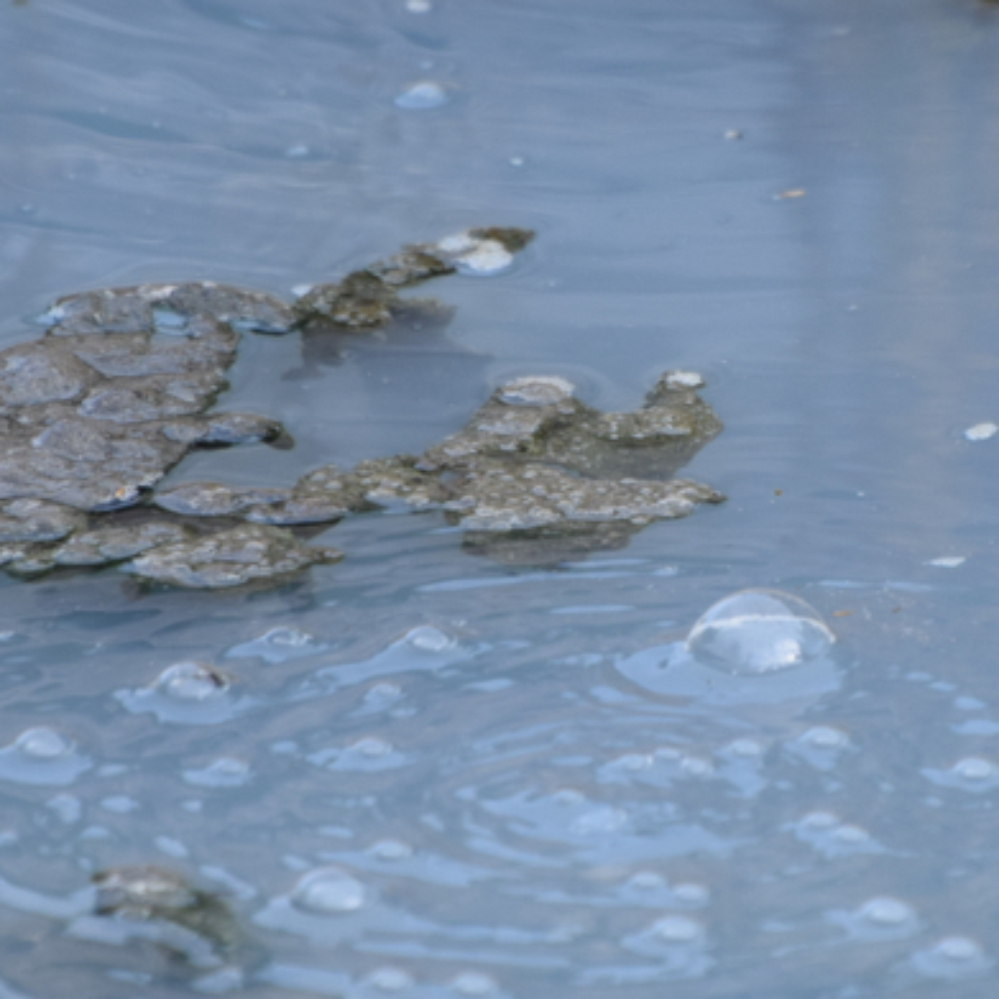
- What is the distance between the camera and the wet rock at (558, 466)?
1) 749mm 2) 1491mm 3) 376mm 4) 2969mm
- 1
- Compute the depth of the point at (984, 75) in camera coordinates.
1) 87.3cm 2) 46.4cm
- 1
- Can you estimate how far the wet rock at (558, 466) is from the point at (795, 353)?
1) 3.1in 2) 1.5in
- 1
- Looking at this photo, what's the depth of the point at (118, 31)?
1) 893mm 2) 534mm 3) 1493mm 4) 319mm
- 1
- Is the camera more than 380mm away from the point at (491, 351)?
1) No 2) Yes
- 2
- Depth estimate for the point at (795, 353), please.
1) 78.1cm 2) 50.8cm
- 1
